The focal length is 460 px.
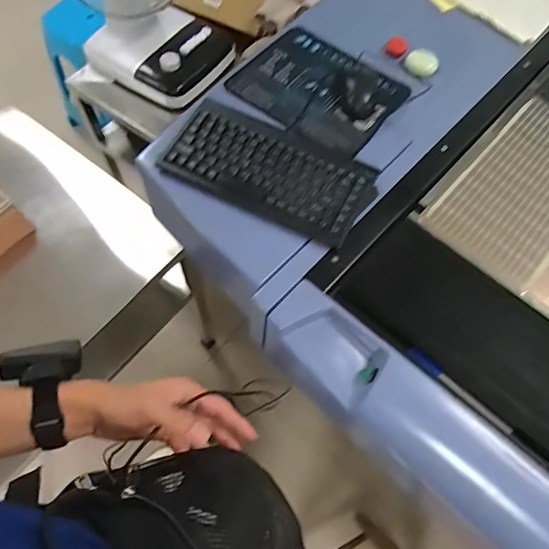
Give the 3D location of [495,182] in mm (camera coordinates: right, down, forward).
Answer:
(343, -143, 716)

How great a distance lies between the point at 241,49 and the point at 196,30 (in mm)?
143

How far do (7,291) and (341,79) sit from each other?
75.9 cm

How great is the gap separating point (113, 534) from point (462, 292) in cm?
50.6

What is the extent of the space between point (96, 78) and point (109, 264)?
53.0cm

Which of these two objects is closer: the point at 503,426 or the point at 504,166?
the point at 503,426

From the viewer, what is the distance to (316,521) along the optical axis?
4.379 ft

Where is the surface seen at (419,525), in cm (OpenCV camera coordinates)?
(38.5, 66.5, 122.1)

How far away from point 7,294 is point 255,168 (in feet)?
1.955

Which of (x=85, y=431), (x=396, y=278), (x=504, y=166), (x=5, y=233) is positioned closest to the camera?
(x=85, y=431)

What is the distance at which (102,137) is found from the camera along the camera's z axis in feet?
4.573

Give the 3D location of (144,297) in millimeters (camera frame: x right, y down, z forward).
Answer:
(-263, 47, 937)

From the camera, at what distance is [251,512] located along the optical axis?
0.425m

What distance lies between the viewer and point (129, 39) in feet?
3.656

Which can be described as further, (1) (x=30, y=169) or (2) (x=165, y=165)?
(1) (x=30, y=169)

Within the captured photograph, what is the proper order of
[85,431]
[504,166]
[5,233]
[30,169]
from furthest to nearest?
[30,169]
[5,233]
[504,166]
[85,431]

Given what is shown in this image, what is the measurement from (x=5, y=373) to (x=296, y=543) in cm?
31.7

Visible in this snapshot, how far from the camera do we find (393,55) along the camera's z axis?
0.869 meters

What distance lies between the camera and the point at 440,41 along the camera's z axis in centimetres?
87.9

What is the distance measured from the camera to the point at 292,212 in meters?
0.648

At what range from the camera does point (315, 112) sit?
76.2 centimetres

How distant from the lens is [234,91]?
76.4 cm

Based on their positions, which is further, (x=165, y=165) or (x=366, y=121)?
(x=366, y=121)
